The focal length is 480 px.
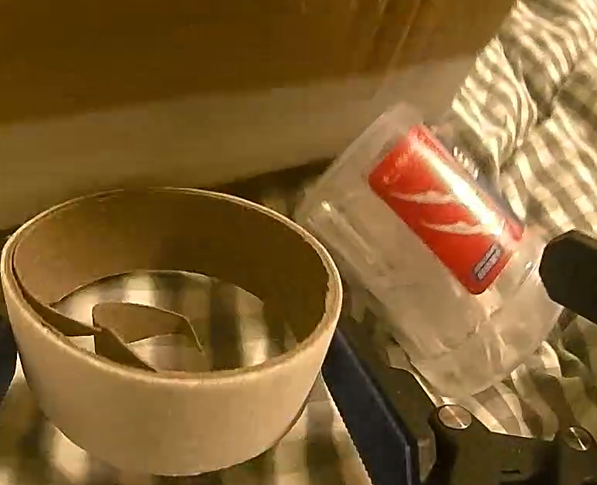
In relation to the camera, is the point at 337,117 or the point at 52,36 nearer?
the point at 52,36

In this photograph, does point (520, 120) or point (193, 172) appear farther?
point (520, 120)

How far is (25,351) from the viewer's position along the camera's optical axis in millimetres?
79

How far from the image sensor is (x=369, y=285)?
0.475 ft

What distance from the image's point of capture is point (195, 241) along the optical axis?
0.140m

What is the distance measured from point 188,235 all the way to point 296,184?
56 mm

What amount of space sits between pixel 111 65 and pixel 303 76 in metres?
0.055

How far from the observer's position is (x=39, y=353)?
0.247ft

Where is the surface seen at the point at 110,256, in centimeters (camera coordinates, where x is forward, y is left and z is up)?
(13.5, 5.6, -0.5)

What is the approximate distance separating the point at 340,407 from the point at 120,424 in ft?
0.162

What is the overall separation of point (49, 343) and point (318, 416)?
0.088m

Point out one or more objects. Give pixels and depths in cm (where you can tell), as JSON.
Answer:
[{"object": "wide cardboard tape ring", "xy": [171, 323]}, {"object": "open cardboard box", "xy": [187, 39], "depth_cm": 9.8}]

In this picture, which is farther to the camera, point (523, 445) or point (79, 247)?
point (79, 247)

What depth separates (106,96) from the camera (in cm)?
10.2

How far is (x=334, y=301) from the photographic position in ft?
0.342

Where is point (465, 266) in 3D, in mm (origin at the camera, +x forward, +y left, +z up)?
(132, -49, -7)

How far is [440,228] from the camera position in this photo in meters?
0.132

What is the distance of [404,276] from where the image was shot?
0.138 m
